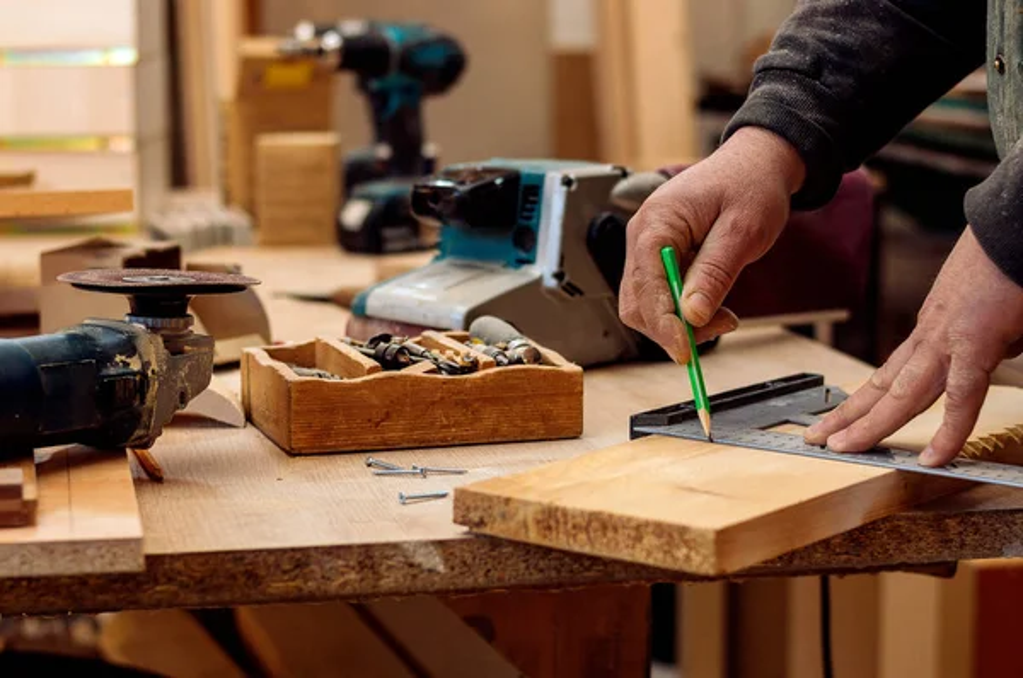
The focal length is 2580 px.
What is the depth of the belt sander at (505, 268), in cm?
202.5
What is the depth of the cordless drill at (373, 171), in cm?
308.2
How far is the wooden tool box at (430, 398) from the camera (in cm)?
173.3
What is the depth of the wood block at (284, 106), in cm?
339.9
